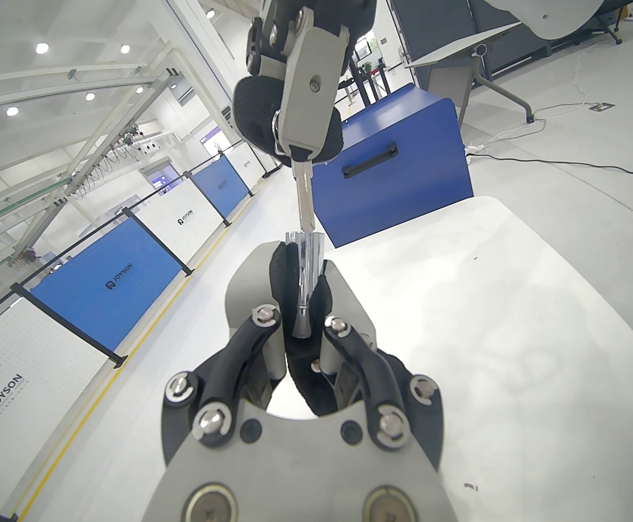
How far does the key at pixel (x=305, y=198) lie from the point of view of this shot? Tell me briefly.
Along the camera's viewing axis, the key at pixel (x=305, y=198) is 0.122 metres out.
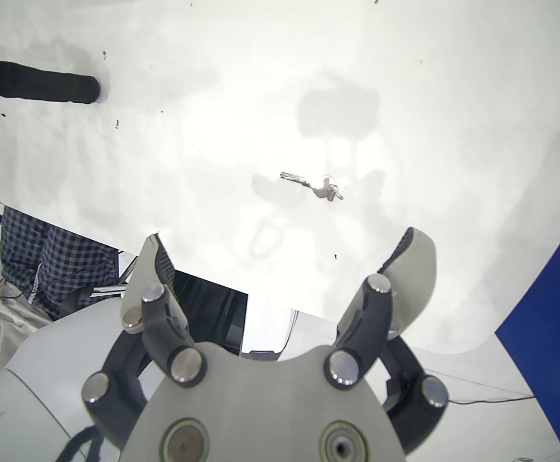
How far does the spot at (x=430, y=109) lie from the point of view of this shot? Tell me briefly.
Along the camera's viewing axis, the spot at (x=430, y=109) is 0.179 metres out.
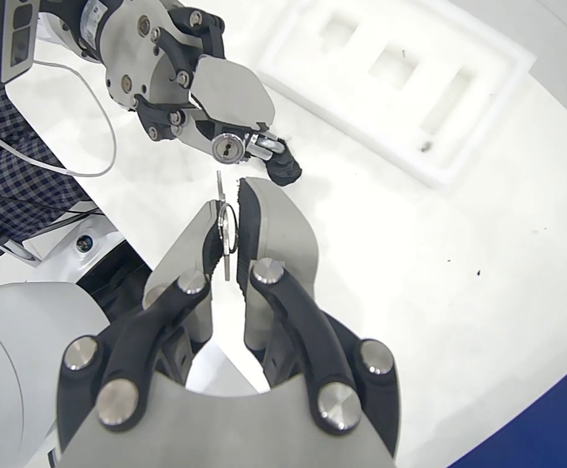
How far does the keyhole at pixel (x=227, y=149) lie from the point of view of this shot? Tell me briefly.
Along the camera's viewing axis, the keyhole at pixel (x=227, y=149) is 0.158 metres out.
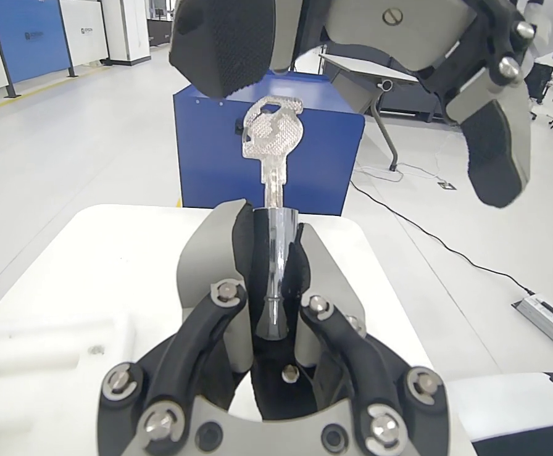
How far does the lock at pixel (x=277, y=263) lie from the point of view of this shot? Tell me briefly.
Along the camera's viewing axis, the lock at pixel (x=277, y=263) is 0.108 metres out.
